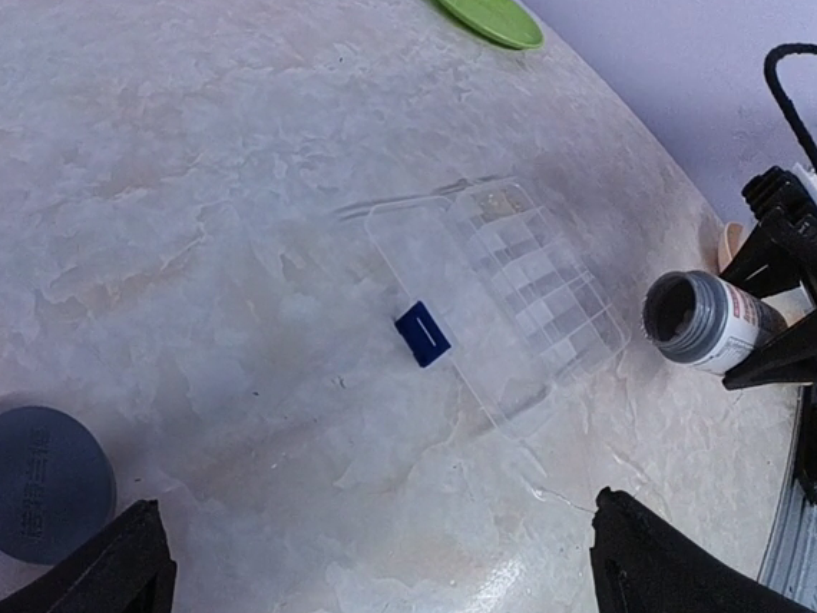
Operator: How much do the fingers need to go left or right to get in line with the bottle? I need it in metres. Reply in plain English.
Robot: Centering the tool tip on the bottle calls for a sideways translation of 0.169 meters to the right.
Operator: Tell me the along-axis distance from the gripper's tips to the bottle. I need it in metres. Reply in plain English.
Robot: For the fingertips to be even with the bottle, the arm must advance 0.128 meters.
